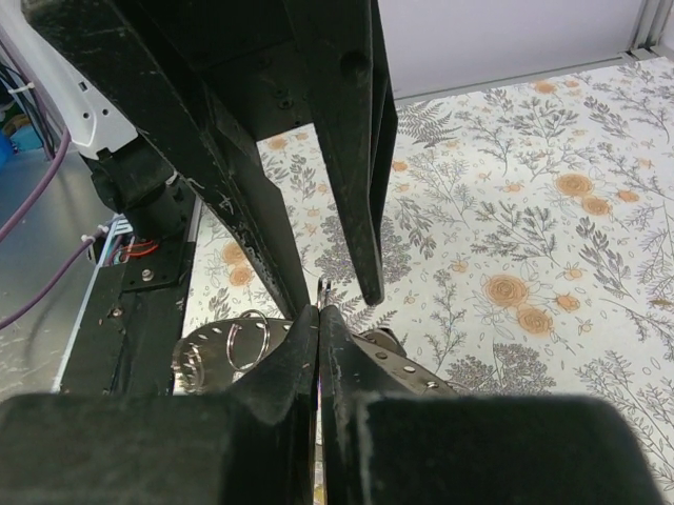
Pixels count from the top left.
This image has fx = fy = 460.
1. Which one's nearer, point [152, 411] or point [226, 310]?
point [152, 411]
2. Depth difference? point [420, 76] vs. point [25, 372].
33.1 cm
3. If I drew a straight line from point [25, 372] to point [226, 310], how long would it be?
22.3 cm
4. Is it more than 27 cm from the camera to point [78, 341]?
yes
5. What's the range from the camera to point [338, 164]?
13.5 cm
